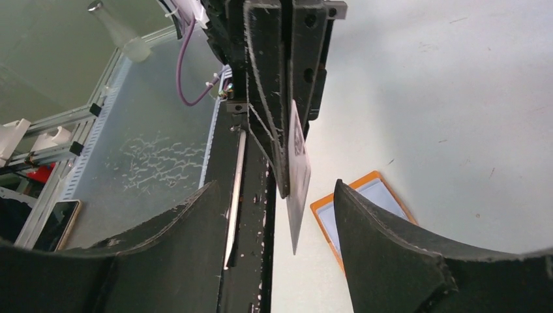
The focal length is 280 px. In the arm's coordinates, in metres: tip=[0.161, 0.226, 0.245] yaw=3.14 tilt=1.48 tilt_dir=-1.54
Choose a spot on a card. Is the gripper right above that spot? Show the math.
Card: pixel (298, 171)
Where the gripper would land: (345, 272)
Error right in the image ≈ 0.008 m (measured in the arm's xy plane; from this camera angle, the point appears left of the landing spot)
Error up in the image ≈ 0.019 m
Image right, in the arm's axes = (cos(yaw), sin(yaw)) = (cos(3.14), sin(3.14)) = (-1.000, 0.002)
Image up, in the arm's axes = (-sin(yaw), cos(yaw)) = (-0.002, -1.000)
Move = error right · image right + error up · image up = 0.008 · (-1.000, 0.002) + 0.019 · (-0.002, -1.000) = (-0.008, -0.019) m
Goal = tip + move = (0.161, 0.226) + (-0.008, -0.019) = (0.153, 0.207) m
Length of the move = √((-0.008)² + (-0.019)²) = 0.021 m
Lined up (within 0.02 m)? 0.021 ≥ 0.02, so no
